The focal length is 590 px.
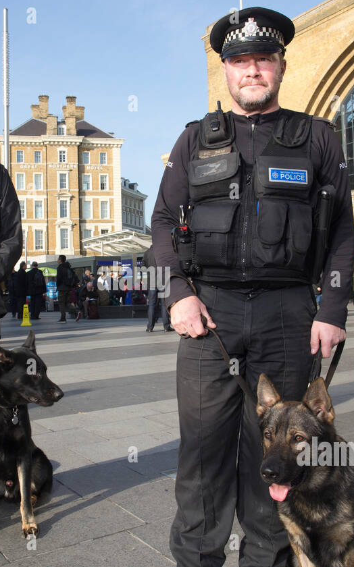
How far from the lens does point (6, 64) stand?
25.7 meters

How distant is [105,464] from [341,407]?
2919 mm

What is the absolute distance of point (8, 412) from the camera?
122 inches

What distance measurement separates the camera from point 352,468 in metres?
2.35

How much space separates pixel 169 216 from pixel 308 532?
1.41 metres

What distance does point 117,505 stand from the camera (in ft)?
11.3

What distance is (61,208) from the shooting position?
69.2 m

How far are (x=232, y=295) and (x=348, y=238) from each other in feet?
1.85

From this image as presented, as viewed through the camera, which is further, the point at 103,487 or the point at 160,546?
the point at 103,487

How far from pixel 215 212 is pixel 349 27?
35473 mm

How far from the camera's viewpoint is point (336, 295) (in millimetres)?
2427

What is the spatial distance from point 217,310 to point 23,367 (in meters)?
1.32

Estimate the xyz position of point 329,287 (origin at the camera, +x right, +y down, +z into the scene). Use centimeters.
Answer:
(62, 2, 244)

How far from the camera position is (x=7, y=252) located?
10.8ft

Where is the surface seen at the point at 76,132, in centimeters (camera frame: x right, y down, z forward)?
(-1230, -1830, 7155)

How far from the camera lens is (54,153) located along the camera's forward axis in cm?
6892

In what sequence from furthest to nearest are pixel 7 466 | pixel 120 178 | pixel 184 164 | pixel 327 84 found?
pixel 120 178 > pixel 327 84 > pixel 7 466 > pixel 184 164

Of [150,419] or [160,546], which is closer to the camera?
[160,546]

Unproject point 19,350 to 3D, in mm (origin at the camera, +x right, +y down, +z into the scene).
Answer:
(-915, 389, 3337)

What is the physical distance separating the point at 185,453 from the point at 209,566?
0.45 metres

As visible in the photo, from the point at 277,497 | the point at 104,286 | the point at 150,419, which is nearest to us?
the point at 277,497

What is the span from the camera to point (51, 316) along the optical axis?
23.7 meters

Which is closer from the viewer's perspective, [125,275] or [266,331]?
[266,331]
